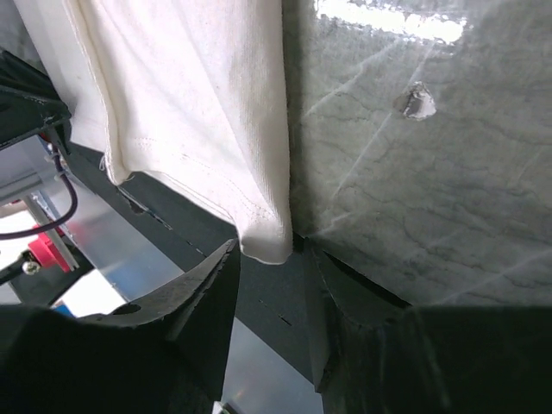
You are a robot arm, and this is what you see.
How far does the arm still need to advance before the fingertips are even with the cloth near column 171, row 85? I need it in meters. 0.050
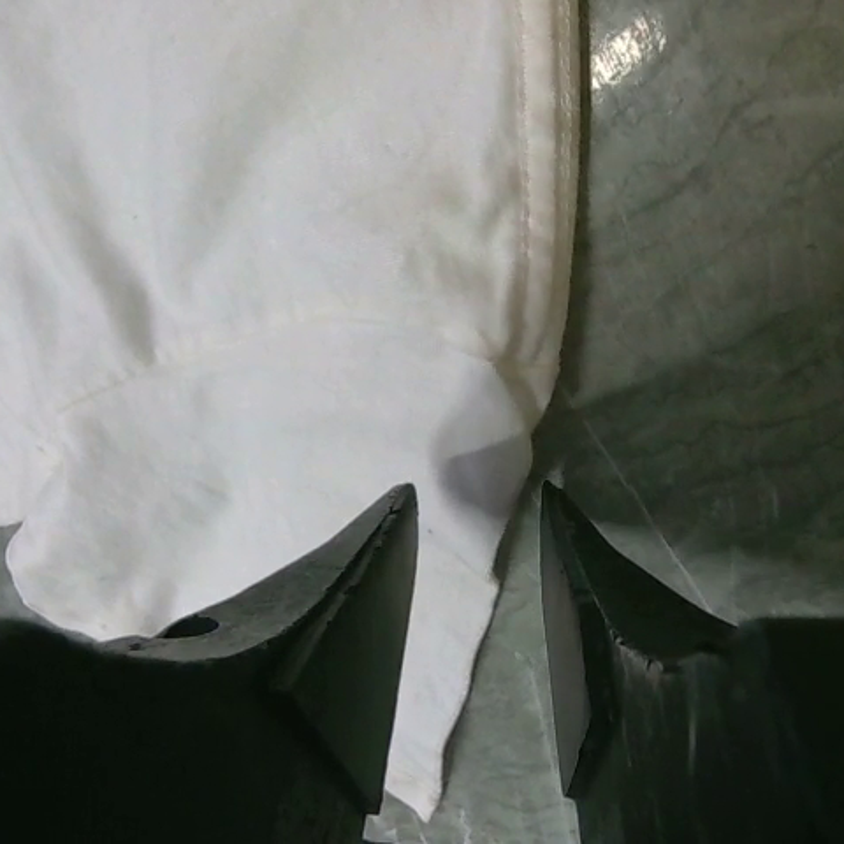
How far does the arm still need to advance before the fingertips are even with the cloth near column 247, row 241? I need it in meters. 0.052
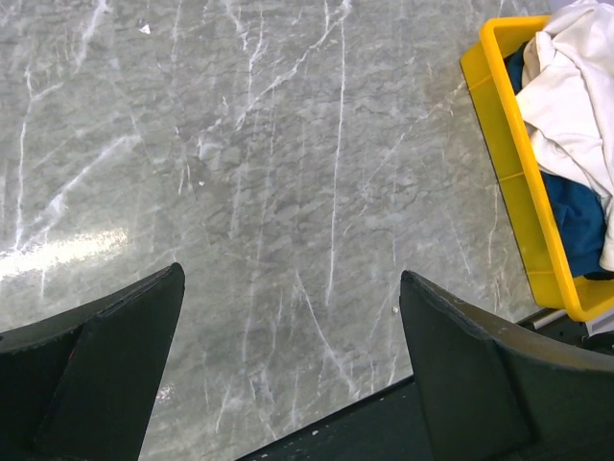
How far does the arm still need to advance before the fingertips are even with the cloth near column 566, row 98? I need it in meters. 0.315
